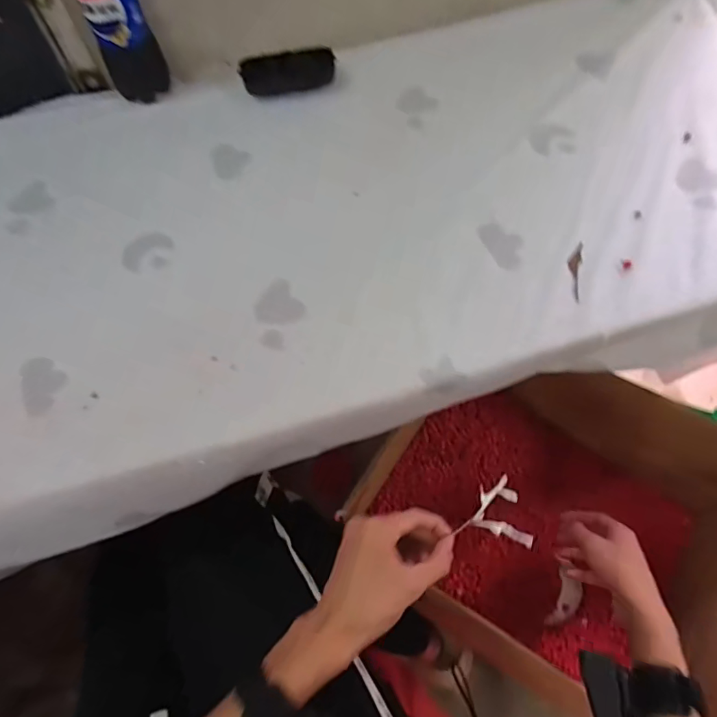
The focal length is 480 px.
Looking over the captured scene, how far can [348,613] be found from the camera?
359mm

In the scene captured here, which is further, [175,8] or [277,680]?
[175,8]

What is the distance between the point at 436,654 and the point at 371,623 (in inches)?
22.08

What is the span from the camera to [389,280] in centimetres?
44.9

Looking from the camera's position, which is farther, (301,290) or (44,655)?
(44,655)

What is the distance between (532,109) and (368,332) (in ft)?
1.13

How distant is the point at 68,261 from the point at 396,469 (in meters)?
0.47

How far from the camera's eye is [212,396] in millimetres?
396

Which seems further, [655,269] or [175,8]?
[175,8]

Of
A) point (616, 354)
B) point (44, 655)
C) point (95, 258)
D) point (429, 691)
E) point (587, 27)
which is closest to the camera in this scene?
point (95, 258)

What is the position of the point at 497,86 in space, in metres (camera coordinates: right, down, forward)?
(0.166, -0.324, 0.569)

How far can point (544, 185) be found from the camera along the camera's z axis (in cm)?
49.0

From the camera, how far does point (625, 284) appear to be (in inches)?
17.20

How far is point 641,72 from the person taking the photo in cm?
56.4

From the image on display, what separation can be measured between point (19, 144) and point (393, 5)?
1.565 feet

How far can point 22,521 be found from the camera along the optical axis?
39.5 centimetres

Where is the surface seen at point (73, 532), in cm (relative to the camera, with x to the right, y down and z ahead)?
(-26.4, 16.1, 44.3)

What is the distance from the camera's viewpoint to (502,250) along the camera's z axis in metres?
0.46

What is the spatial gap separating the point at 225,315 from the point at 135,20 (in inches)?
13.61

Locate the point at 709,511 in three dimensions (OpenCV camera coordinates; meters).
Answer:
(0.509, 0.221, 0.692)

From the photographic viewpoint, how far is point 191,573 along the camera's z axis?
0.54 meters

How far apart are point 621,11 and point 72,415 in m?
0.79

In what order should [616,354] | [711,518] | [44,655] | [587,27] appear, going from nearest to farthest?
1. [616,354]
2. [587,27]
3. [711,518]
4. [44,655]
